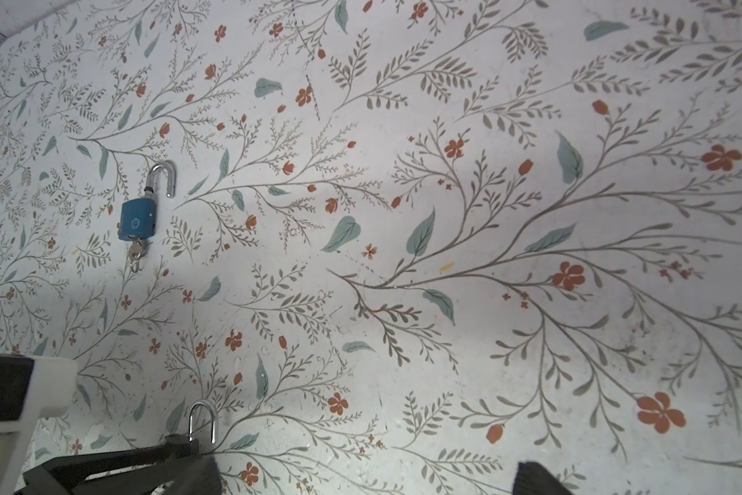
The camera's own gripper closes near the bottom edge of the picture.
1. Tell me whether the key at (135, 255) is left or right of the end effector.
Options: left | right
left
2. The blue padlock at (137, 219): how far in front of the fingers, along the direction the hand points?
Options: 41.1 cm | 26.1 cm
26.1 cm
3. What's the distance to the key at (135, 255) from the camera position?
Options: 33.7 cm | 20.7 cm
33.7 cm
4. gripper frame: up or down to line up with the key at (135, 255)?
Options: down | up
down
